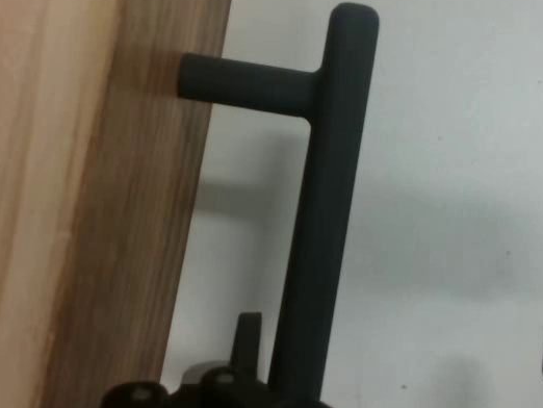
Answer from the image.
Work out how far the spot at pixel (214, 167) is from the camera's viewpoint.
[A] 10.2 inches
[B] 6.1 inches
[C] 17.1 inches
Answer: [A]
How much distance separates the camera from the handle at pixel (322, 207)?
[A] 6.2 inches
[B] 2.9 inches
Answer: [A]
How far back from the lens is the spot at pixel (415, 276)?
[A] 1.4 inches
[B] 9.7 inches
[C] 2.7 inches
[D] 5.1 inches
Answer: [B]
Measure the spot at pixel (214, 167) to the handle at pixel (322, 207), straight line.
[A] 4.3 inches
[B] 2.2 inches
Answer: [A]
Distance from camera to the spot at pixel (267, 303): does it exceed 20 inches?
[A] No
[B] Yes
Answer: [A]
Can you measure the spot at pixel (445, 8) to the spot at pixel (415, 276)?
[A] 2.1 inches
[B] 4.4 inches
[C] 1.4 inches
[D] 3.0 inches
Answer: [B]
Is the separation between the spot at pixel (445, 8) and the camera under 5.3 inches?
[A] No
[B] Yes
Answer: [A]
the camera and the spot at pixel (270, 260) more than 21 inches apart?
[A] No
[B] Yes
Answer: [A]
